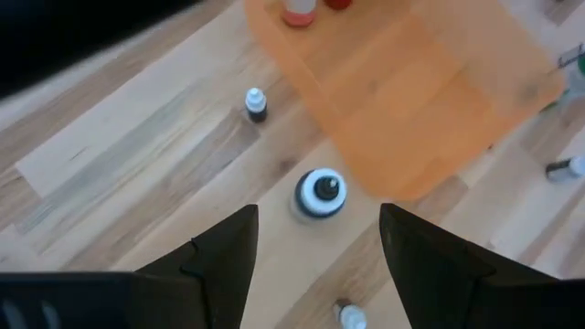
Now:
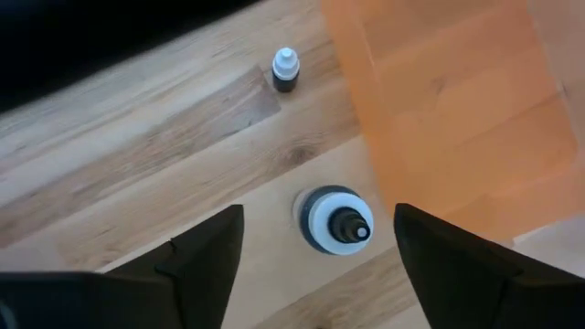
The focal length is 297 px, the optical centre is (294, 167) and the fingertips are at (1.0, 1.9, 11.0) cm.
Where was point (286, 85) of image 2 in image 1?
[260, 116]
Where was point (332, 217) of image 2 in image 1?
[315, 184]
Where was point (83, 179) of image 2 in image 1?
[118, 232]
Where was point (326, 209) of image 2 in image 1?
[311, 183]
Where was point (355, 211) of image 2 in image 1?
[330, 176]
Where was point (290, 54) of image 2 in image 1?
[256, 92]
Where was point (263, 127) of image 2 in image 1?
[251, 152]
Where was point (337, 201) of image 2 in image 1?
[317, 174]
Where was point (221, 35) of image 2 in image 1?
[200, 93]
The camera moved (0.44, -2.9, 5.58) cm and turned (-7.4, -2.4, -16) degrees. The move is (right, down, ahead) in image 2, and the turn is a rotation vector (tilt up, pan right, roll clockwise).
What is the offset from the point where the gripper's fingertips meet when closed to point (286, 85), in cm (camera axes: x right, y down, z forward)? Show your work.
Same point in image 1: (260, 116)
Lens distortion: small
With the camera's turn undone = (260, 116) rotated by (7.4, 2.4, 16) degrees = (293, 70)
Parallax in y = 70 - 85 = -15 px
Pixels from centre = 70 - 167 = -97 px
Depth = (focal length * move down - pixels from centre * move ahead) / parallax = (297 * (-2.9) - (-97) * 5.58) / (-15) = (-861.3 - (-541.26)) / (-15) = -320.04 / (-15) = 21.3 cm
Right of the camera = (x - centre x) * depth / focal length = (286 - 294) * 21.3 / 297 = -0.6 cm
Down from the camera = (y - centre y) * depth / focal length = (85 - 167) * 21.3 / 297 = -5.9 cm
From the fingertips = (right, down, depth) - fingertips = (-0.6, -5.9, 21.3) - (1.0, 1.9, 11.0) = (-1.6, -7.8, 10.3) cm
Between the fingers? no
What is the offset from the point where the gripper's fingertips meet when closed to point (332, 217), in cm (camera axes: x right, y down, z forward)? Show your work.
Same point in image 1: (315, 184)
Lens distortion: small
With the camera's turn undone = (315, 184) rotated by (7.4, 2.4, 16) degrees = (327, 153)
Parallax in y = 153 - 217 = -64 px
Pixels from centre = 153 - 167 = -14 px
Depth = (focal length * move down - pixels from centre * move ahead) / parallax = (297 * (-2.9) - (-14) * 5.58) / (-64) = (-861.3 - (-78.12)) / (-64) = -783.18 / (-64) = 12.2 cm
Right of the camera = (x - centre x) * depth / focal length = (332 - 294) * 12.2 / 297 = 1.6 cm
Down from the camera = (y - centre y) * depth / focal length = (217 - 167) * 12.2 / 297 = 2.1 cm
From the fingertips = (right, down, depth) - fingertips = (1.6, 2.1, 12.2) - (1.0, 1.9, 11.0) = (0.6, 0.2, 1.2) cm
Between the fingers? maybe
